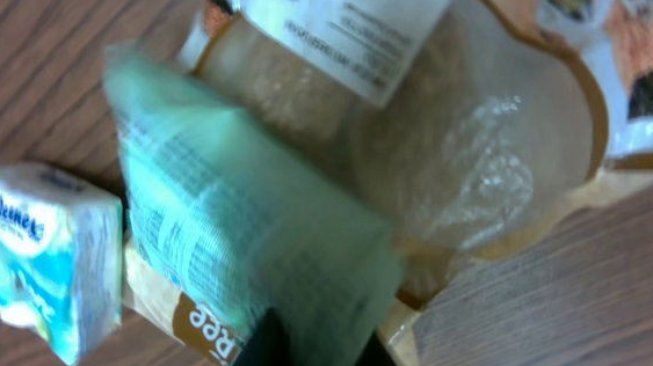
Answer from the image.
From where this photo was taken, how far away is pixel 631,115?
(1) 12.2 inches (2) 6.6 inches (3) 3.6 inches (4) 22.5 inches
3

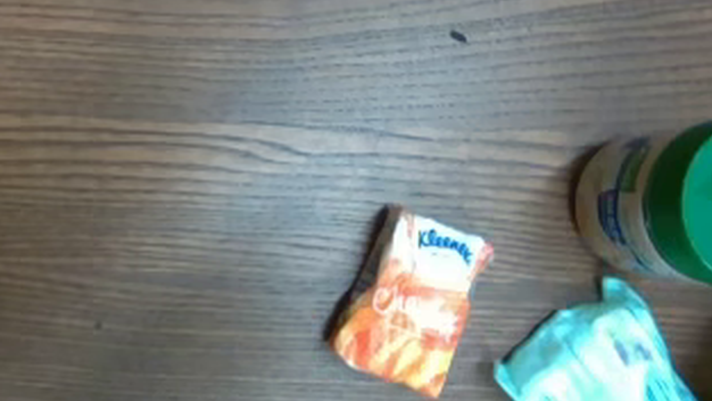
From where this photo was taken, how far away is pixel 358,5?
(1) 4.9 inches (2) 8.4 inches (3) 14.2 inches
3

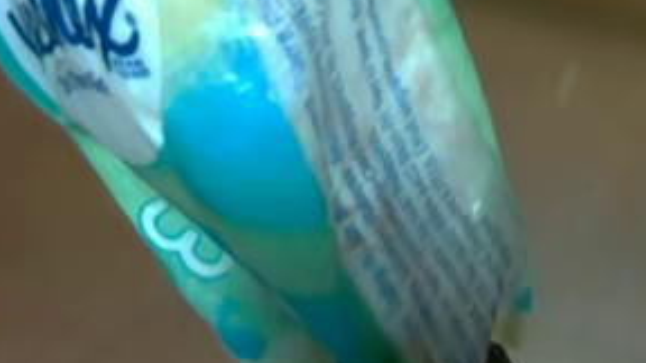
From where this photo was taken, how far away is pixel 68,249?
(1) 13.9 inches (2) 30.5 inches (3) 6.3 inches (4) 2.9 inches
1

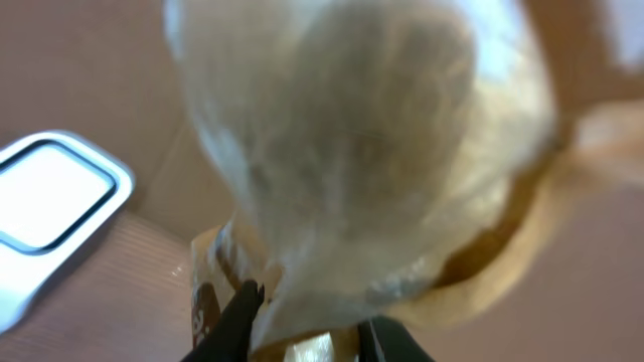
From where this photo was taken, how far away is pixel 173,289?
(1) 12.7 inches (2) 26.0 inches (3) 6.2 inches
1

